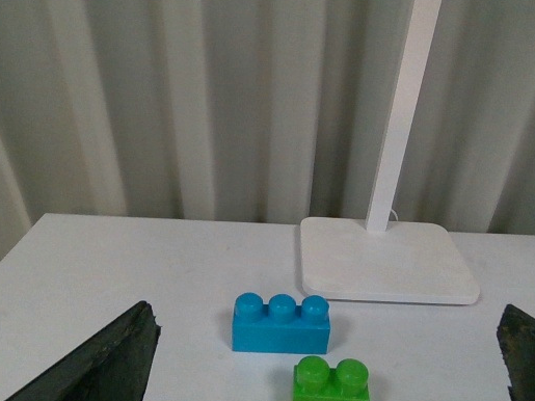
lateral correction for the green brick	right
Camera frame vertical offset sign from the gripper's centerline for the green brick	down
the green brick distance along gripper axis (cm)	15.4
